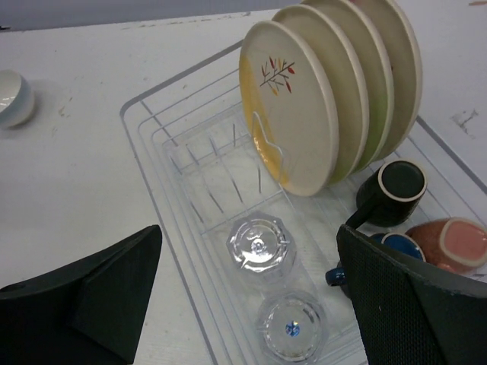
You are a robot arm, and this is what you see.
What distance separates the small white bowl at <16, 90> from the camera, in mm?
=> 554 millimeters.
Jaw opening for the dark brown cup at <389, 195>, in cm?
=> 6.2 centimeters.
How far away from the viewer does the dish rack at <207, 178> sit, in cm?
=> 47.3 centimeters.
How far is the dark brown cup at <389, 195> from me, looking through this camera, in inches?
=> 12.3 inches.
